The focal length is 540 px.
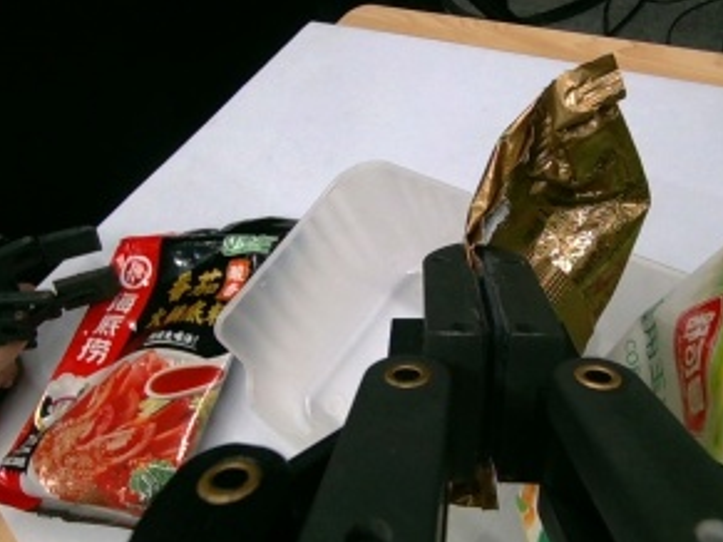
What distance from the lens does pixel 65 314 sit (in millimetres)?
474

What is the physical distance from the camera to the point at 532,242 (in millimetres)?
124

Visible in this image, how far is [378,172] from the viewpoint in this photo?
29.1 cm

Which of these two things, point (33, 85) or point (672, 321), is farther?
point (33, 85)

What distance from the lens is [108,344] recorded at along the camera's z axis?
1.316ft

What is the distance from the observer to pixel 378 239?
0.326m

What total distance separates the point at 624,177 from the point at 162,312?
0.350m

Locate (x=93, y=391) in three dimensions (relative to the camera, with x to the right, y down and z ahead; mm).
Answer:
(-170, 77, 367)

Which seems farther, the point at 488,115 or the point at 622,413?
the point at 488,115

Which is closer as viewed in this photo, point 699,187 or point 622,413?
point 622,413

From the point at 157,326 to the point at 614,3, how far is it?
1.552m

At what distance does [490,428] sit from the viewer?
3.34 inches

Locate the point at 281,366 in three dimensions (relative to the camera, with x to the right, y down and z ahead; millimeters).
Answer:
(-43, 54, 310)

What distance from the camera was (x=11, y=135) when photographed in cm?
85.9

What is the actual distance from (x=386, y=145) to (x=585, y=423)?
397 mm

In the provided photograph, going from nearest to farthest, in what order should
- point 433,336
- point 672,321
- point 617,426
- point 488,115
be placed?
point 617,426 → point 433,336 → point 672,321 → point 488,115

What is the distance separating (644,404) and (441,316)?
3.2cm

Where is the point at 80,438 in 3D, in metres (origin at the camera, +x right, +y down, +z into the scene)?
(-0.166, 0.100, 0.342)

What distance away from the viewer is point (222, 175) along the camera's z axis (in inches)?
19.90

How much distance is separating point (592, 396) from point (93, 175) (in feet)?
3.395

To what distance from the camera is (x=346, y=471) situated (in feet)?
0.186

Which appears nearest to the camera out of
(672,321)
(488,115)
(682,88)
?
(672,321)

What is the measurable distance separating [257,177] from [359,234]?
19.9cm
